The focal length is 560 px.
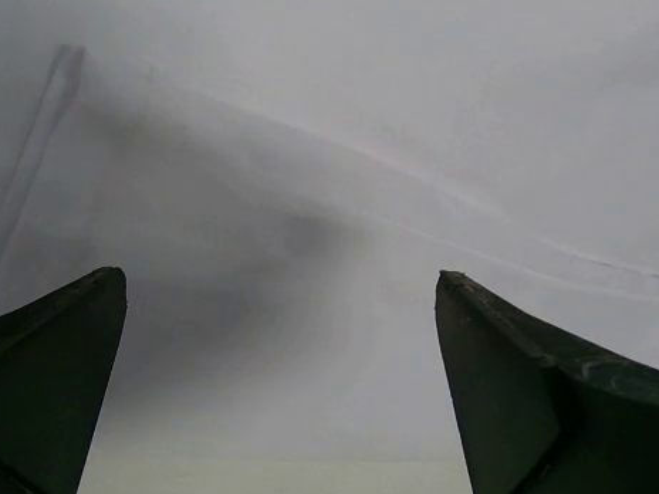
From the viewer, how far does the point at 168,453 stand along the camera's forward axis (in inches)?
8.37

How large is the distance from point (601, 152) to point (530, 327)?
165 millimetres

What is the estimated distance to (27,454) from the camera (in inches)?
3.82

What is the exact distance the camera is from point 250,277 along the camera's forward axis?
0.194 metres

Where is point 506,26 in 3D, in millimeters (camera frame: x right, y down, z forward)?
(61, -77, 193)

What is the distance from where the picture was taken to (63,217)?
0.158 meters

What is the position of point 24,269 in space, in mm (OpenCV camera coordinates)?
(-90, 7, 160)

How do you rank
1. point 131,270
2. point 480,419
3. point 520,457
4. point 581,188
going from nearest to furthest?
1. point 520,457
2. point 480,419
3. point 131,270
4. point 581,188

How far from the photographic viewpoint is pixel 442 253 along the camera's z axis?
226mm

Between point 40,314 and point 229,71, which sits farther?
point 229,71

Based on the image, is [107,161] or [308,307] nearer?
[107,161]

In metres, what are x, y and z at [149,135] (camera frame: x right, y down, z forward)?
(-0.052, -0.033, 0.158)

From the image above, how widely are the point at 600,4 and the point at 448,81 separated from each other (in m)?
0.068

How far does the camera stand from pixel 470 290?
0.413 feet

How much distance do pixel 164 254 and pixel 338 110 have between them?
7.3cm

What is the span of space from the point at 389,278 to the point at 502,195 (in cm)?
5.7

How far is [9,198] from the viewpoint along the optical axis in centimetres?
15.0

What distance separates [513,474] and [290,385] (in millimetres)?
133

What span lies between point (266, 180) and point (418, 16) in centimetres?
7.2

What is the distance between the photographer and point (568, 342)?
0.320 feet

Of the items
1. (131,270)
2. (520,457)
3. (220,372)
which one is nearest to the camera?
(520,457)

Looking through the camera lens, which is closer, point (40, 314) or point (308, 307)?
point (40, 314)

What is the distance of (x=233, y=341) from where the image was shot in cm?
20.2
